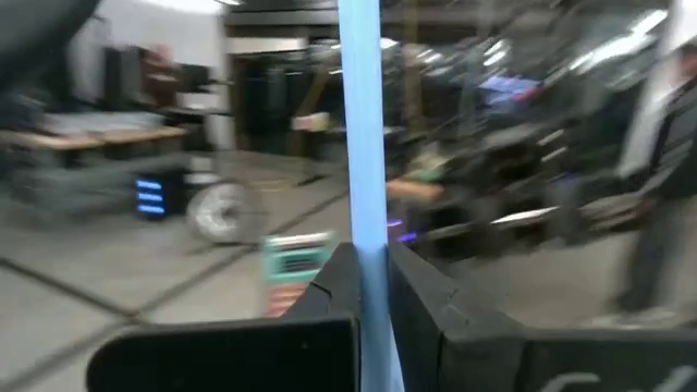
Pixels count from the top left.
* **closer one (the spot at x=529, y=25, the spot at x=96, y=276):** spot at x=96, y=276
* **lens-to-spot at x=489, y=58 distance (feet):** 13.6
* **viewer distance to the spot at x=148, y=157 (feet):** 11.4
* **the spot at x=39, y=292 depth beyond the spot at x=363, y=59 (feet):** 6.8
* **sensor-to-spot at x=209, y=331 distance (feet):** 0.1
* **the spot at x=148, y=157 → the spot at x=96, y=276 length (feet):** 4.8
